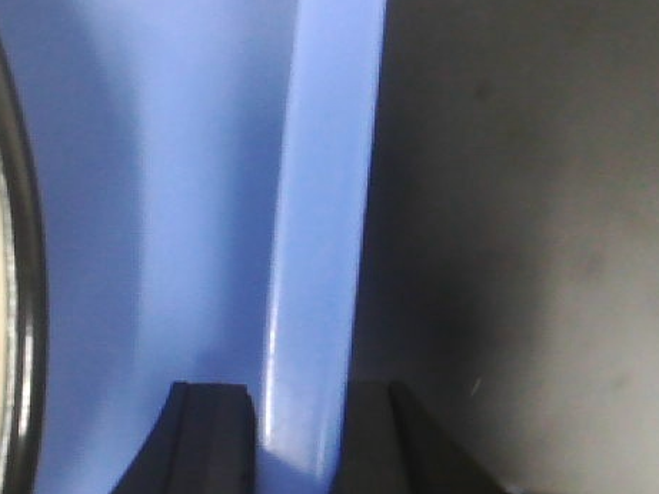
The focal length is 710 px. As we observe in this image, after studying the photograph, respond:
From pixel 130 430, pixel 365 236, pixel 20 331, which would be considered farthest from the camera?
pixel 365 236

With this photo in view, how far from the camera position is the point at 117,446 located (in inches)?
6.10

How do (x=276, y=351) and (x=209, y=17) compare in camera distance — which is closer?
(x=276, y=351)

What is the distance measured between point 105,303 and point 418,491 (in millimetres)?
104

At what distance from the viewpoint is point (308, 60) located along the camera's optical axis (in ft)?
0.347

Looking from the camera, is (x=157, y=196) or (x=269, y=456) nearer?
(x=269, y=456)

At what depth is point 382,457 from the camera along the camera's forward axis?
0.288 ft

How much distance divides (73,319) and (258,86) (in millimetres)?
70

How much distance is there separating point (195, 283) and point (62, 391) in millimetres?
38

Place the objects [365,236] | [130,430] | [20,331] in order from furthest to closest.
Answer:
1. [365,236]
2. [130,430]
3. [20,331]

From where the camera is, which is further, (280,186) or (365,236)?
(365,236)

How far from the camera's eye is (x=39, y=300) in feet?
0.311

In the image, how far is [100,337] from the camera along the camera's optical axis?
161 millimetres

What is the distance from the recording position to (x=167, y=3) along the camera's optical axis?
16.9 centimetres

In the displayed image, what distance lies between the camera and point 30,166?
99mm

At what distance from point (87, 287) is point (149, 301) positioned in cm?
1.5

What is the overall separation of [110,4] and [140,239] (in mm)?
57

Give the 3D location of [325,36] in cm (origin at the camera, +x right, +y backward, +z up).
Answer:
(-0.1, -10.6, 3.2)

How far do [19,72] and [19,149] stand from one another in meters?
0.079

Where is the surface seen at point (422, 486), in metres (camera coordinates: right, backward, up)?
(0.010, -0.081, -0.027)

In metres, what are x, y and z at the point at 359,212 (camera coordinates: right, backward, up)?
(0.004, -0.105, 0.005)

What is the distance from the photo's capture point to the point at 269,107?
0.168 m

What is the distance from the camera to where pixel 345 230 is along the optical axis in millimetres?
105
